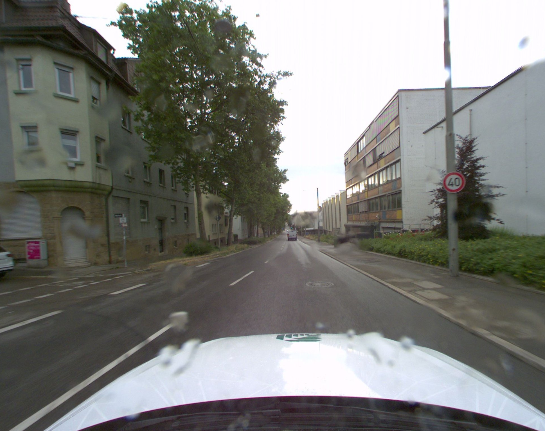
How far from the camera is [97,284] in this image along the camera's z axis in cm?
1008

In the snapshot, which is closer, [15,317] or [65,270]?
[15,317]

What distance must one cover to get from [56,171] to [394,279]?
1635 cm

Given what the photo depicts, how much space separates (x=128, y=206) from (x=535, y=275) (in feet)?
70.0

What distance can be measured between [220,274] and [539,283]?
375 inches

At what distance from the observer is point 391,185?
31.1 m

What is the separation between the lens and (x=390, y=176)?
3112cm

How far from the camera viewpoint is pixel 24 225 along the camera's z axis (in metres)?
15.3

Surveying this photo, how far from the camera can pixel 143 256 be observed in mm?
21085

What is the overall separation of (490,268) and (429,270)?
5.88 feet

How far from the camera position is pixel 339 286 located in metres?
7.28

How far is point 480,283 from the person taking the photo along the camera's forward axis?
20.6 ft

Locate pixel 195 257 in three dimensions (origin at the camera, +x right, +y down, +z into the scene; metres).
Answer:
(-4.42, 2.47, 16.35)

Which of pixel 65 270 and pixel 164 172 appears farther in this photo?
pixel 164 172

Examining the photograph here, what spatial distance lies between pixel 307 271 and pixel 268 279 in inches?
89.1

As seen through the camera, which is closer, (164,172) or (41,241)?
(41,241)

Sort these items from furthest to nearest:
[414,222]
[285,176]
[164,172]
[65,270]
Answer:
1. [285,176]
2. [414,222]
3. [164,172]
4. [65,270]

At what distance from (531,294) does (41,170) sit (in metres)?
19.4

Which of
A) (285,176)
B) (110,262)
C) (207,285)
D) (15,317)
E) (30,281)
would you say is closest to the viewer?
(15,317)

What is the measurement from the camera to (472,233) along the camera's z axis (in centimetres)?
1201

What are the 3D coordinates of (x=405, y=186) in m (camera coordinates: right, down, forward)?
(14.23, -3.00, 27.95)

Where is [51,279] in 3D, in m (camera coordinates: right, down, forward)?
(-9.26, 2.70, 12.27)

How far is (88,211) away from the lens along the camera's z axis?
52.0ft
